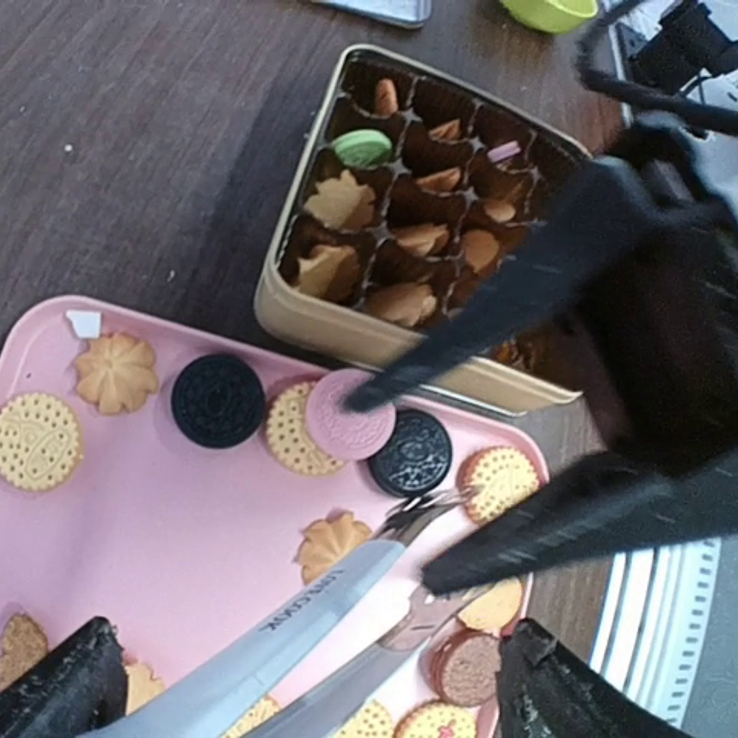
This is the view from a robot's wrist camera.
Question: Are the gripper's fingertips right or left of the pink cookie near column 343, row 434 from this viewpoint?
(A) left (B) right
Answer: A

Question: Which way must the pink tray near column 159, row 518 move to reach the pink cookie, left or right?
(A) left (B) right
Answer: B

